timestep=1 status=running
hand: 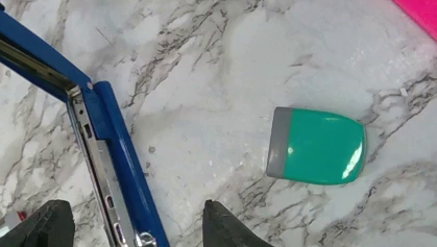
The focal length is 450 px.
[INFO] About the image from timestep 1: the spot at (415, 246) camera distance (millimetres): 271
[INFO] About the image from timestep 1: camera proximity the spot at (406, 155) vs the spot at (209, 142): spot at (406, 155)
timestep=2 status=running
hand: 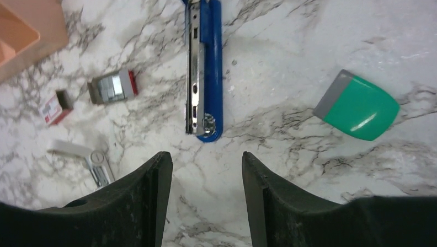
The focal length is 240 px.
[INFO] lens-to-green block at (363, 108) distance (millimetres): 185
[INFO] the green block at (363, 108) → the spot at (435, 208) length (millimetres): 174
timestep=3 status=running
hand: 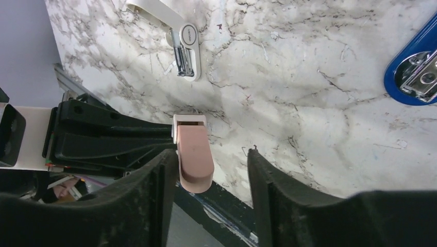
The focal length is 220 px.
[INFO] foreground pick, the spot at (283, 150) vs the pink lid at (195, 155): pink lid at (195, 155)
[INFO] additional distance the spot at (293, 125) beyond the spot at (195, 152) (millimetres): 54
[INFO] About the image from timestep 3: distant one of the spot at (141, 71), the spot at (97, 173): spot at (141, 71)
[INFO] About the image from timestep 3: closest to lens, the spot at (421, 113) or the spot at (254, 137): spot at (421, 113)
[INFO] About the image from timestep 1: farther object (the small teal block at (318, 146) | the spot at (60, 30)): spot at (60, 30)
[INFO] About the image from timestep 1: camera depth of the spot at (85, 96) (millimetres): 326
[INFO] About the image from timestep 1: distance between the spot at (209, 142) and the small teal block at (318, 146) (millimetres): 79
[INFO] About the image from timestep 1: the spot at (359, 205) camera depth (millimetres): 282
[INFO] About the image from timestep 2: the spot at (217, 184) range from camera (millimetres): 283
